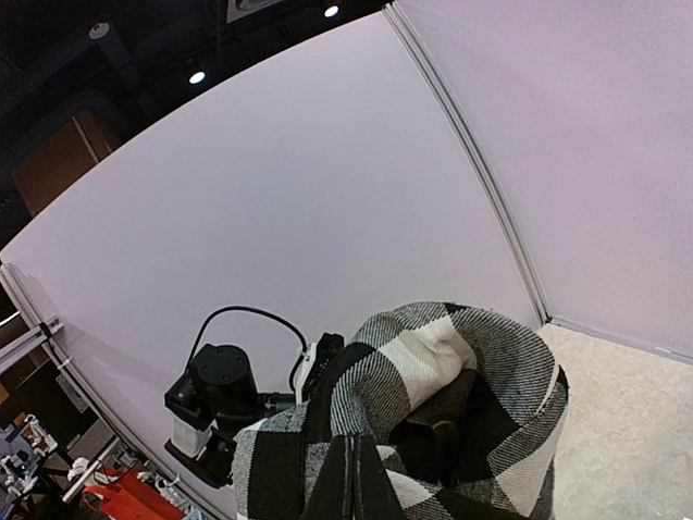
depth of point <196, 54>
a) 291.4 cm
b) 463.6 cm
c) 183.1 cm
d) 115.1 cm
a) 291.4 cm
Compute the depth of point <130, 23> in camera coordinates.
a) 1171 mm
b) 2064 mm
b) 2064 mm
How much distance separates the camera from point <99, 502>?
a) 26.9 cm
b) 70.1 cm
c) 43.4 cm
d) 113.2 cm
b) 70.1 cm
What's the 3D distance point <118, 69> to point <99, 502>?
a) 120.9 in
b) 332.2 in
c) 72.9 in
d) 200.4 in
a) 120.9 in
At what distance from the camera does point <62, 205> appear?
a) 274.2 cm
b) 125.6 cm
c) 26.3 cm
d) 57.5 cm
d) 57.5 cm
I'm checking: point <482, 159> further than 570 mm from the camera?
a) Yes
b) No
a) Yes
